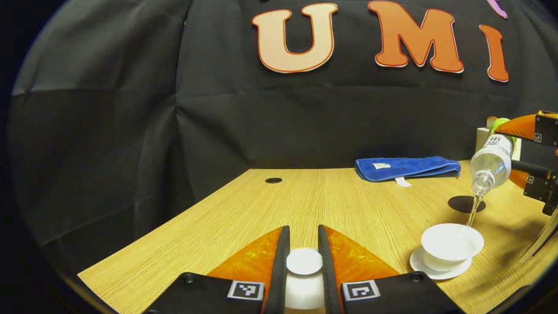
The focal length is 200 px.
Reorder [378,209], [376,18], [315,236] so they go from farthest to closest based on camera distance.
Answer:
[376,18] → [378,209] → [315,236]

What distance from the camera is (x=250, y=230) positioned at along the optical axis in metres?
0.333

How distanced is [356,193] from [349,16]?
2.236 ft

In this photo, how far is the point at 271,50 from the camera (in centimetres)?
61.8

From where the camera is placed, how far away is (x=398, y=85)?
538mm

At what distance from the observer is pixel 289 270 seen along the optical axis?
94 mm

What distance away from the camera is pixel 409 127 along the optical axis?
575 millimetres

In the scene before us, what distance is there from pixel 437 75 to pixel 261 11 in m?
0.717

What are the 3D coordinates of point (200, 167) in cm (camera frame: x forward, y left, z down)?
(72.5, 30.4, 4.9)

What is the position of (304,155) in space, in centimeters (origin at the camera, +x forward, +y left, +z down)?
(72.8, -9.5, -0.5)

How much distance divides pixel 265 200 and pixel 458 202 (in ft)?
1.542

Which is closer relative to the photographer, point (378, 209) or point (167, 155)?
point (378, 209)

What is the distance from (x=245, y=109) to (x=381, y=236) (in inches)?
24.75

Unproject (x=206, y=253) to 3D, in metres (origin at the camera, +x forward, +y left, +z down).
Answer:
(0.253, 0.112, 0.165)

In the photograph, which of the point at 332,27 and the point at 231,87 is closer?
the point at 332,27

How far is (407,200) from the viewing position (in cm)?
39.0

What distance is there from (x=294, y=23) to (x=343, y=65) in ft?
0.850

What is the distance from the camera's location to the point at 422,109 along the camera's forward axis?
535 mm

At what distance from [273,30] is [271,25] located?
0.030m

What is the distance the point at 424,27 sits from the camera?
0.415 metres

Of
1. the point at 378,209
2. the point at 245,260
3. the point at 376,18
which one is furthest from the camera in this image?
the point at 376,18

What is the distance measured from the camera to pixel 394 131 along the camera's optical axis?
0.600 m

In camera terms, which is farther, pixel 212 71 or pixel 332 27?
pixel 212 71
